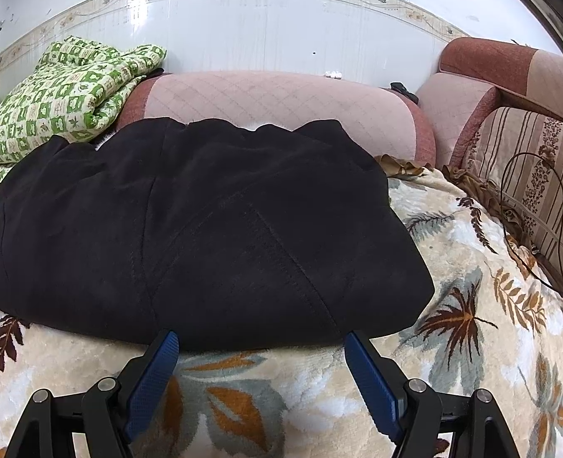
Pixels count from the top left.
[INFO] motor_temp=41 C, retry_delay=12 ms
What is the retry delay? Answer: 12 ms
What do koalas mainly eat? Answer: Koalas mainly eat eucalyptus leaves.
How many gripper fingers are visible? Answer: Two
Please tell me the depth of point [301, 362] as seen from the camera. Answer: It's 17.5 cm away.
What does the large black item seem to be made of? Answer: Fabric
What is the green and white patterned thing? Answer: It looks like a bunched-up piece of cloth or a soft pillow.
